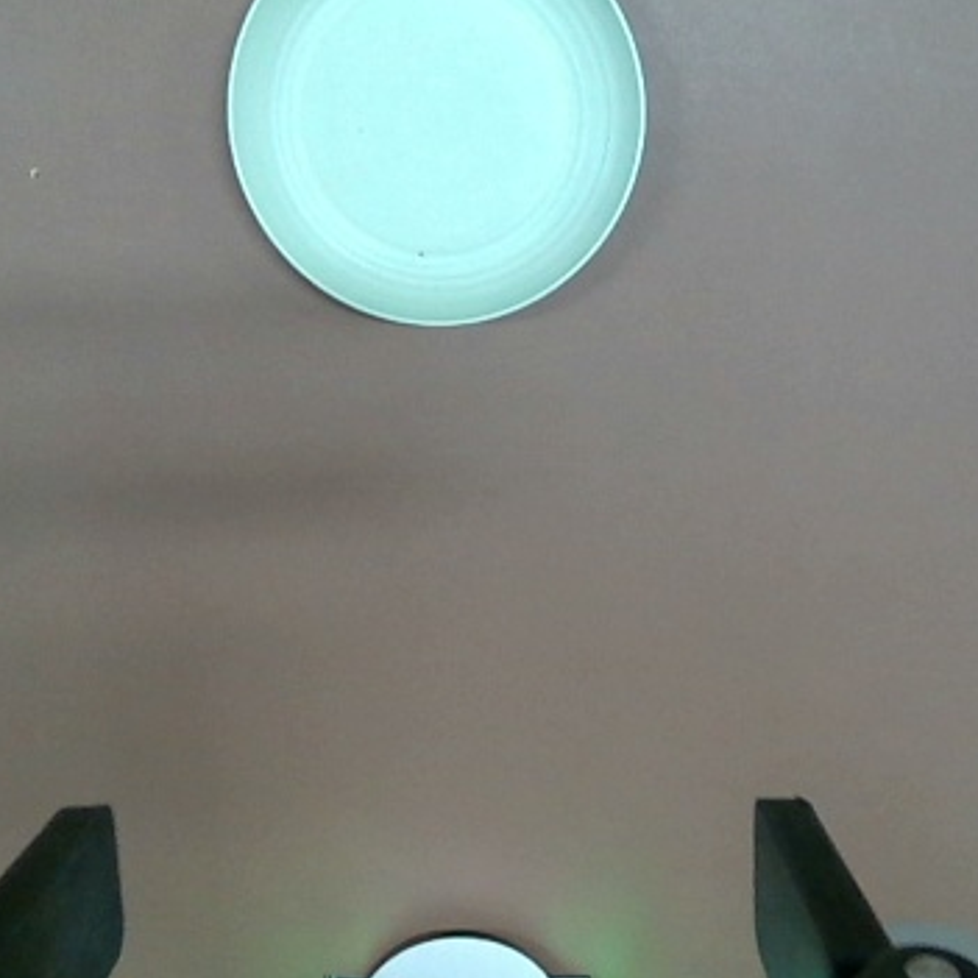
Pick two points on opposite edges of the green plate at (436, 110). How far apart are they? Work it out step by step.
Real size ≈ 23.0 cm
Opposite edges: (227, 111), (647, 111)
Size in pixels = 647 − 227 = 420 px
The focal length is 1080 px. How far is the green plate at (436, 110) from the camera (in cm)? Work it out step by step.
Distance = focal length × real size / size in pixels = 1080 × 23.0 / 420 = 59.1 cm
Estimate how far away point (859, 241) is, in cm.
62.5
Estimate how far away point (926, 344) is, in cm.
64.2
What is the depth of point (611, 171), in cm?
60.3
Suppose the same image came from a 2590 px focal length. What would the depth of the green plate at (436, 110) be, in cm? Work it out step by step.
Distance = focal length × real size / size in pixels = 2590 × 23.0 / 420 = 141.8 cm
